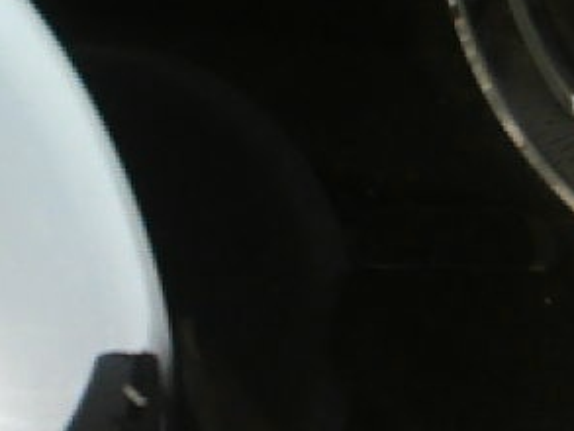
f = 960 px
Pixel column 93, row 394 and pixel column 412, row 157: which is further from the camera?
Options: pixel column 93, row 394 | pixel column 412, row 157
pixel column 412, row 157
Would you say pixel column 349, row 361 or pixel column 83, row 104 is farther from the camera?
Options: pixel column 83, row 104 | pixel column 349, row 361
pixel column 349, row 361
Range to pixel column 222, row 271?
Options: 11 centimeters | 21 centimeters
21 centimeters
